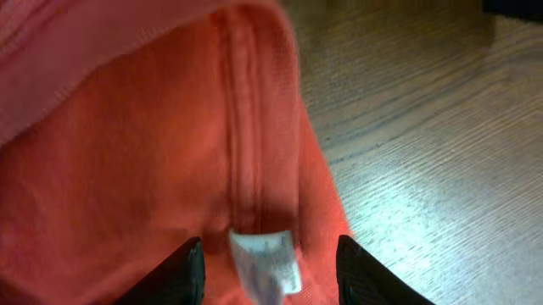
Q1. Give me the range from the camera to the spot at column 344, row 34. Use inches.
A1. 5.8 inches

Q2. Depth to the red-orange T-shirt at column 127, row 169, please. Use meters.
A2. 0.127 meters

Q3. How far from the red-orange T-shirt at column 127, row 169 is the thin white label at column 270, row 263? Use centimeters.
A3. 8.2 centimeters

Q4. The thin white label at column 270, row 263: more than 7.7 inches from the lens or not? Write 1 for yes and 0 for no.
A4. 0

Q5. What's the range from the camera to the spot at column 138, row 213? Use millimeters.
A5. 129 millimeters

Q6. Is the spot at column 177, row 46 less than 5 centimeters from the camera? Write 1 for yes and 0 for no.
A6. 0

